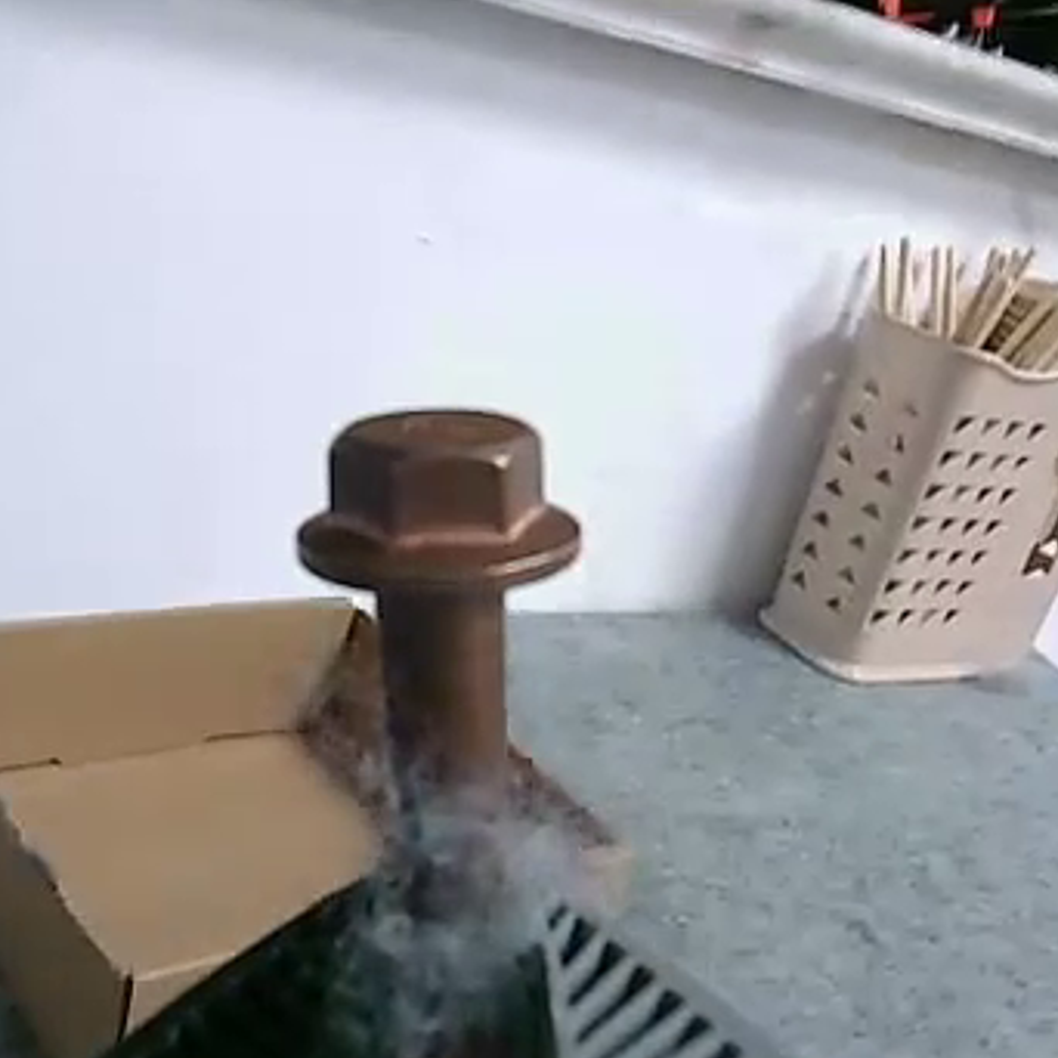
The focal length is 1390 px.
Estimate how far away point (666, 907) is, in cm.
45.9
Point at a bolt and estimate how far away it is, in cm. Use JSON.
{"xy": [434, 521], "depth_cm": 11.1}
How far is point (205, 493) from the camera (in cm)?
53.6
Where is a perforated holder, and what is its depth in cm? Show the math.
Position in the image: (960, 477)
Opposite edges: (901, 678), (1008, 365)
Apparent size = sqrt((1008 - 901)^2 + (678 - 365)^2) = 331 px
Real size: about 16.1 cm
Distance = focal length * real size / apparent size = 1390 * 16.1 / 331 = 67.6 cm
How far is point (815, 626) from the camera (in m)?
0.700
